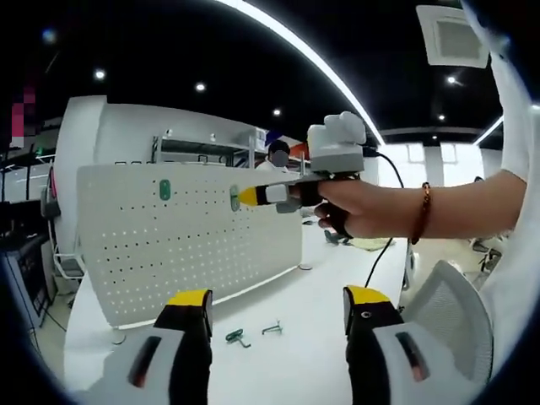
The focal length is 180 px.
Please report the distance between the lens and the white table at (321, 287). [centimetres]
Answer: 51.7 cm
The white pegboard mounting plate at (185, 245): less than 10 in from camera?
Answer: no
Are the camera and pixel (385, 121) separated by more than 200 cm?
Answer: yes
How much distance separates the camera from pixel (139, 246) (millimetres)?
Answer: 293 mm
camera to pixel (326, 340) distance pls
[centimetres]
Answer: 28.1 cm
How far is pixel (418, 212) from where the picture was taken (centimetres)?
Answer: 13.5 cm
